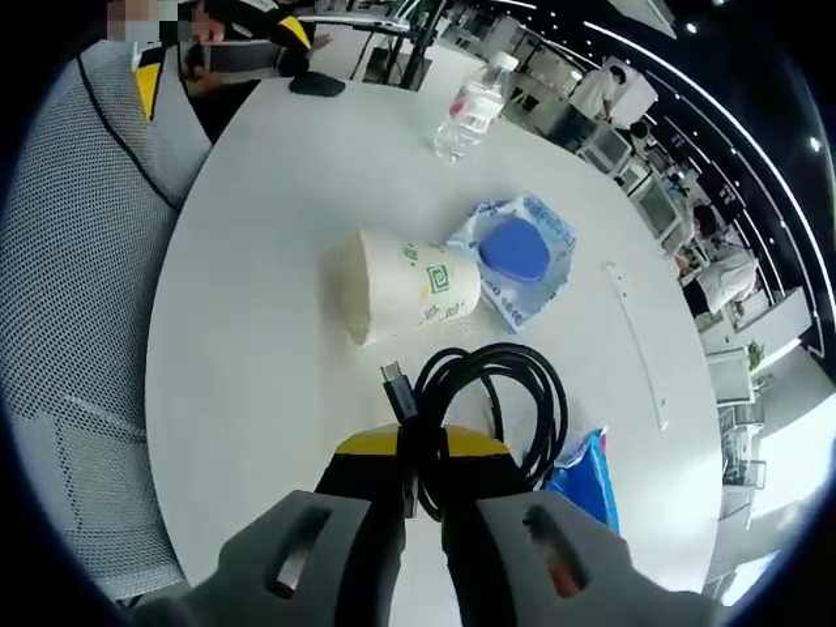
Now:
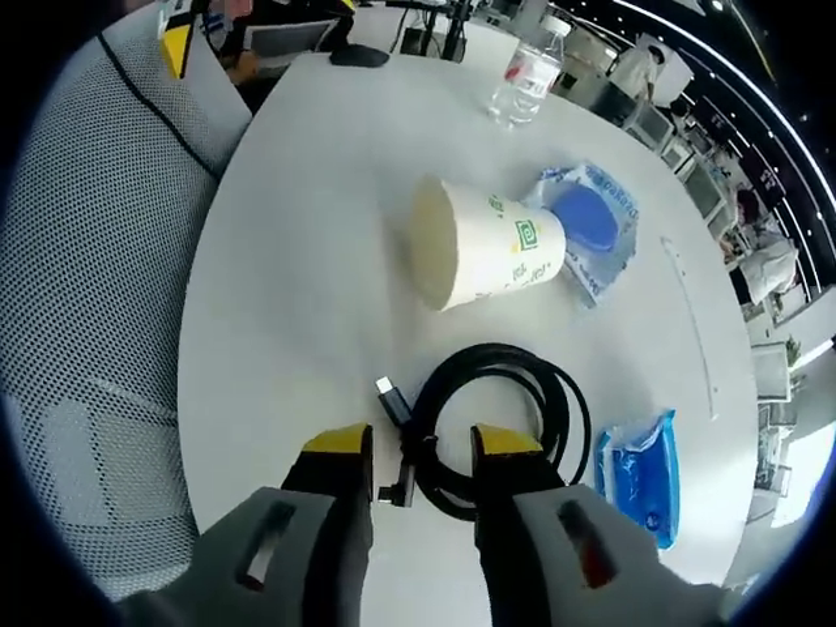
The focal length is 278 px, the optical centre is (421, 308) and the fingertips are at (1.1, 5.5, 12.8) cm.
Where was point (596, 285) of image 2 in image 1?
[519, 316]
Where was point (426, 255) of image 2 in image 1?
[351, 296]
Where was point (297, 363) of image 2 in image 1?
[249, 387]
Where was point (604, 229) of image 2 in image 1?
[534, 260]
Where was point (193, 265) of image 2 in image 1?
[155, 296]
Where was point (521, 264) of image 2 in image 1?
[433, 305]
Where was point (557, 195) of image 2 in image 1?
[490, 228]
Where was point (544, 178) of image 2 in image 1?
[477, 213]
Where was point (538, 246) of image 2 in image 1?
[450, 288]
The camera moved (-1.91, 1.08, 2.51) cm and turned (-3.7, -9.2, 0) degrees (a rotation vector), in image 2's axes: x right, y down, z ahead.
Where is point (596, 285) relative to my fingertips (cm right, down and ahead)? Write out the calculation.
In image 1: (519, 316)
Lens distortion: too large to triangulate
Depth ≈ 19.2 cm
Right of the camera ≈ 14.1 cm
Down from the camera ≈ -1.8 cm
Offset = (right, down, depth) - fingertips = (14.1, -1.8, 19.2) - (1.1, 5.5, 12.8) = (13.0, -7.3, 6.4) cm
Would the fingertips close on that exact spot? no
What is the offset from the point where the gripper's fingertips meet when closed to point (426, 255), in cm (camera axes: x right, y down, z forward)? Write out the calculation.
In image 1: (351, 296)
Lens distortion: too large to triangulate
Depth ≈ 15.5 cm
Right of the camera = (x - centre x) × depth / focal length = (426 - 421) × 15.5 / 278 = 0.3 cm
Down from the camera = (y - centre y) × depth / focal length = (255 - 308) × 15.5 / 278 = -3.0 cm
Offset = (right, down, depth) - fingertips = (0.3, -3.0, 15.5) - (1.1, 5.5, 12.8) = (-0.8, -8.5, 2.7) cm
Would the fingertips close on that exact spot? no
